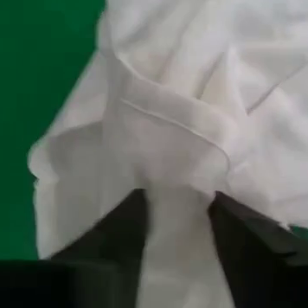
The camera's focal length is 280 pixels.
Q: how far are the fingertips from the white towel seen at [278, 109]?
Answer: Estimated at 5.4 centimeters.
